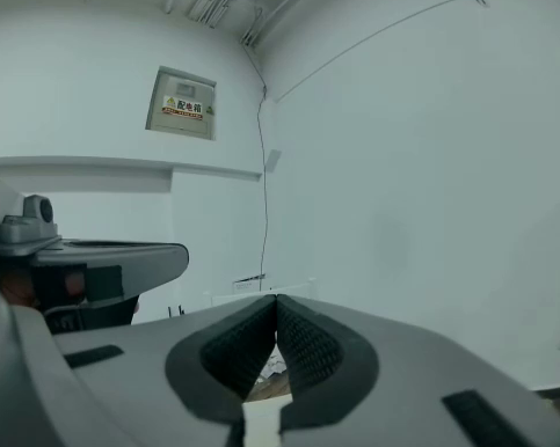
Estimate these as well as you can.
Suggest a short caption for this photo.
Gripper view of a white-walled room
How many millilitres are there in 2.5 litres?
2,500 millilitres
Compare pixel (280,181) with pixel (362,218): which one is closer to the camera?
pixel (362,218)
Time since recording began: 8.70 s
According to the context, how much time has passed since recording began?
8.70 s
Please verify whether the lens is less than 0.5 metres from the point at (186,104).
no
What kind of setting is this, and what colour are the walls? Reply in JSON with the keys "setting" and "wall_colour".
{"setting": "indoor room", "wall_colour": "white"}
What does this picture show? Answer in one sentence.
A grey gripper with dark, textured fingertips is in the foreground of a white-walled room, with a metal box bearing a warning label high on the wall.
